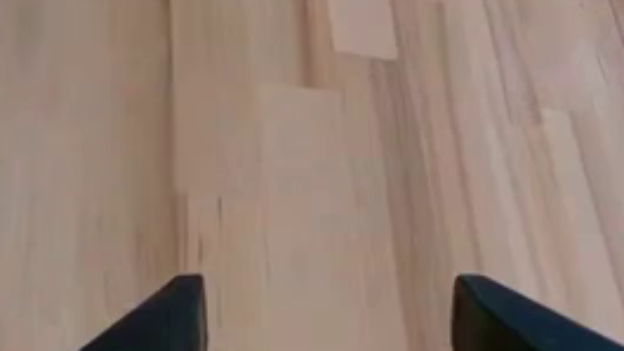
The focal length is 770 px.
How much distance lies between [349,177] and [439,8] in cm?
14.4

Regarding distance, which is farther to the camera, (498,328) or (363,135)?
(363,135)

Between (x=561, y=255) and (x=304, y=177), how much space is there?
6.31 inches

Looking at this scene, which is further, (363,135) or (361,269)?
(363,135)

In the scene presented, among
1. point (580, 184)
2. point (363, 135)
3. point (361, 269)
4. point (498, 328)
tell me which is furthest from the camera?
point (580, 184)

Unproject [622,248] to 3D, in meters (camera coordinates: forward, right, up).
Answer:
(0.459, 0.183, -0.043)

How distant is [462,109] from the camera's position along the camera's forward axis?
1.476ft

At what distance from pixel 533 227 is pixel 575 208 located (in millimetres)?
38

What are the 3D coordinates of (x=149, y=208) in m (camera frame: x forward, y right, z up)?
(0.342, -0.074, -0.015)

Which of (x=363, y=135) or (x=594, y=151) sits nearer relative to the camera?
(x=363, y=135)

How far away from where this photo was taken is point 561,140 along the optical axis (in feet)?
1.556

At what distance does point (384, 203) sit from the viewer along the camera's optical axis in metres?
0.399

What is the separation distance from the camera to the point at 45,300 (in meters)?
0.307

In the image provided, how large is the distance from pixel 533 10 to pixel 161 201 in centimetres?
30.0

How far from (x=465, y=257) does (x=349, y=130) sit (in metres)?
0.091

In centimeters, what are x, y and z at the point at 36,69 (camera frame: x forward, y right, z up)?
(34.6, -12.9, 4.9)

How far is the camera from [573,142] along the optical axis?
0.478 metres

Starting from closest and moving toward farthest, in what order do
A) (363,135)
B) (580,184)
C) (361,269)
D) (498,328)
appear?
(498,328) → (361,269) → (363,135) → (580,184)

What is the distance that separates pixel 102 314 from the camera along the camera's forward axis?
1.031ft

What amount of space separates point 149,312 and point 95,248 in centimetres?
24.7

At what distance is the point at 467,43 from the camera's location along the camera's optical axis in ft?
1.552

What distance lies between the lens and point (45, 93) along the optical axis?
343 millimetres

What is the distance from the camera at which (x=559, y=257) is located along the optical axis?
1.429ft
